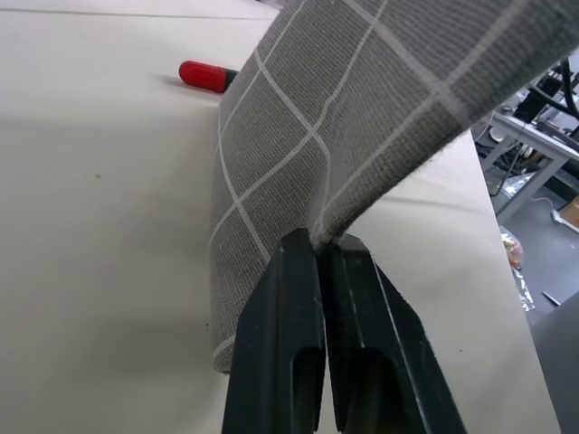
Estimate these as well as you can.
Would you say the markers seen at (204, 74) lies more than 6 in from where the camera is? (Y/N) Y.
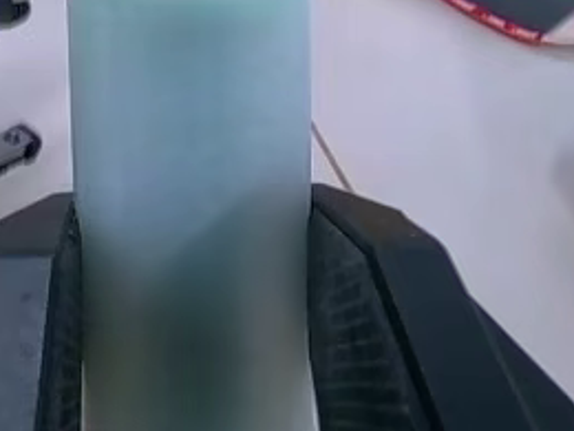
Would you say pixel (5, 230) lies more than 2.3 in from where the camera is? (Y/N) Y.
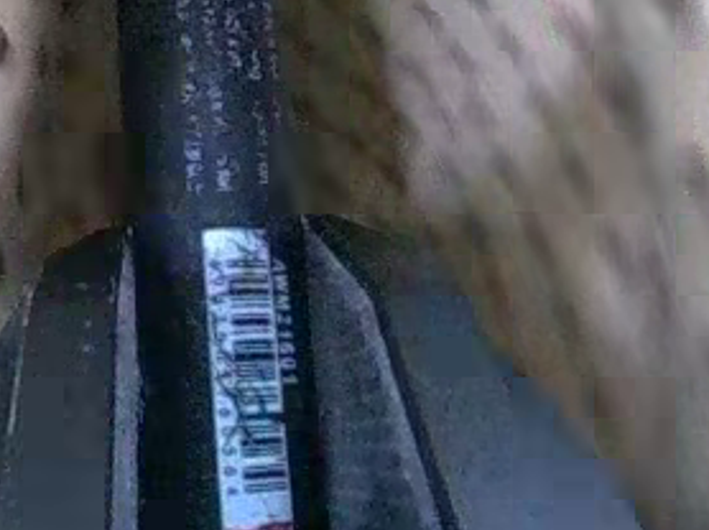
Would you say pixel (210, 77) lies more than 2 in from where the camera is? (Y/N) Y.
